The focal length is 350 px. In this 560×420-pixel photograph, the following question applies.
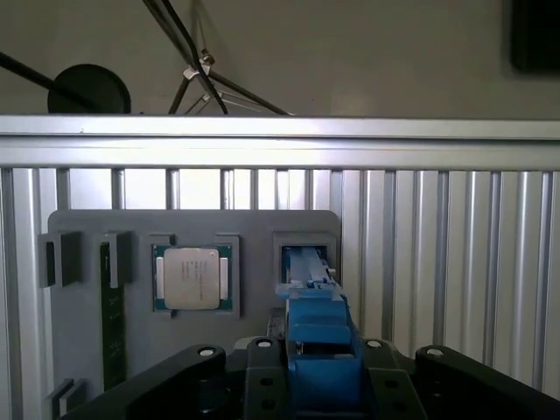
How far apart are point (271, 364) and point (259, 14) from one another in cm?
119.0

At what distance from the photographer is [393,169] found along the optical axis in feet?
0.866

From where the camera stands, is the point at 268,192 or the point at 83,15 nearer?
the point at 268,192

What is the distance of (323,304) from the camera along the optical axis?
0.132 m

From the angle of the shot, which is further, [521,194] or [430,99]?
[430,99]

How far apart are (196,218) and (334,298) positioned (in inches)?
5.12

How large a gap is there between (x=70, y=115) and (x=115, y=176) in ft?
0.180

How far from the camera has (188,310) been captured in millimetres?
236

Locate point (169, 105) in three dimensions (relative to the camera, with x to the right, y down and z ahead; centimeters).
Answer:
(-33.3, -33.1, 104.3)

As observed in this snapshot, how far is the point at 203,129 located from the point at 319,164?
3.54 inches

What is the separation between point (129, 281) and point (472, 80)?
122.4 cm

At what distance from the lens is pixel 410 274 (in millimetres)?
262

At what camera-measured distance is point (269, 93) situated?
106.7 cm

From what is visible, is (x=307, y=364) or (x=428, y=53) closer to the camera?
(x=307, y=364)

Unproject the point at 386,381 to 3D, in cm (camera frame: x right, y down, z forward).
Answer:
(2.9, 4.5, 9.3)

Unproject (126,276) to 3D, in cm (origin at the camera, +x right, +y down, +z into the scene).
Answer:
(-10.3, 4.1, 23.1)

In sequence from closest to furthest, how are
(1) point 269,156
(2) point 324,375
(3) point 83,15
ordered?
(2) point 324,375 < (1) point 269,156 < (3) point 83,15

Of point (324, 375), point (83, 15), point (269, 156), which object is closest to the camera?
point (324, 375)

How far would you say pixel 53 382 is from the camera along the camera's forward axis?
24.3cm

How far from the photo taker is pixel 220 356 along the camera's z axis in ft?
0.351

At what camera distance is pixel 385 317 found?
0.856 feet

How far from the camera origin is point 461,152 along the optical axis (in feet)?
0.866

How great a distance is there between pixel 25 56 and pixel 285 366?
1.311 metres
